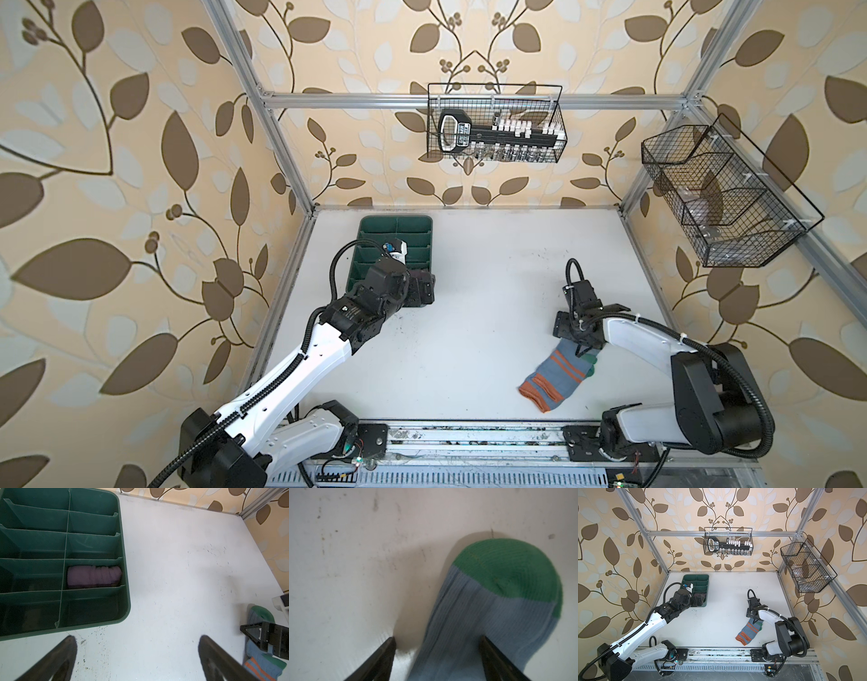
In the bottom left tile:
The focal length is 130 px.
the green tray seen at 126,599 left/right of gripper: left
forward distance from the jaw tips along the gripper's axis to the green tray seen at 126,599: 0.129 meters
